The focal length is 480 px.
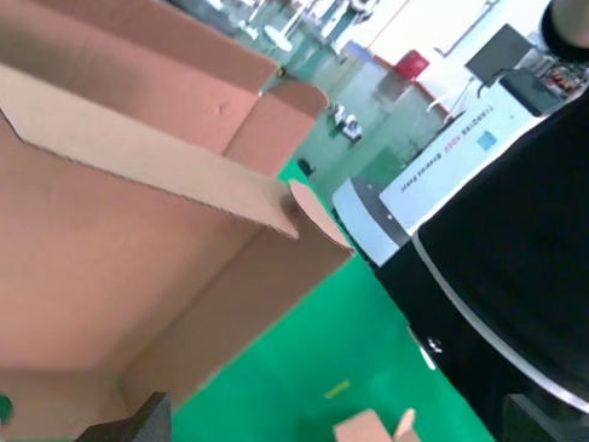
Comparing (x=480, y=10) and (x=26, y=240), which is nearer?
(x=26, y=240)

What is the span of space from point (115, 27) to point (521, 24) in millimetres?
8163

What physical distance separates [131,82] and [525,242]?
67.5cm

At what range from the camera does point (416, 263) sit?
3.077ft

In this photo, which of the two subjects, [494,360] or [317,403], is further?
[494,360]

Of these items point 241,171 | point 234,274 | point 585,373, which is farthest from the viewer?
point 585,373

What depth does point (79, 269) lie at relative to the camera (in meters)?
0.276

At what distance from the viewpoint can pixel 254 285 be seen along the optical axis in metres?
0.298

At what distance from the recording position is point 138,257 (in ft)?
0.928

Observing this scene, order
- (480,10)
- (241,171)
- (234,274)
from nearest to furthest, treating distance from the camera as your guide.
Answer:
(241,171) < (234,274) < (480,10)

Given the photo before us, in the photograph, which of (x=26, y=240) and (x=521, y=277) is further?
(x=521, y=277)

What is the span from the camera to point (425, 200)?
2.481m

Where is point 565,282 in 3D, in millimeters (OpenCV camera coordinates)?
(410, 93, 710)

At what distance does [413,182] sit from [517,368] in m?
1.847

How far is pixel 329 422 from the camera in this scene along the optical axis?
1.678ft

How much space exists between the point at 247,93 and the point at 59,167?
5.68 inches

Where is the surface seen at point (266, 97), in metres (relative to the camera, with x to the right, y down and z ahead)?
(-0.020, -0.088, 0.336)

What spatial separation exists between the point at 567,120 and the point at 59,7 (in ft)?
2.379

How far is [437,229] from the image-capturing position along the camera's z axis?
2.996 ft

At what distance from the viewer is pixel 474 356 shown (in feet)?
2.736

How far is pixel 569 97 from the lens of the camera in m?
2.236

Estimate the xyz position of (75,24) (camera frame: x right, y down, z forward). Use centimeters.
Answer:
(-11.3, -10.1, 24.0)

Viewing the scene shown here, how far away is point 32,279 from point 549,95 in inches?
95.65
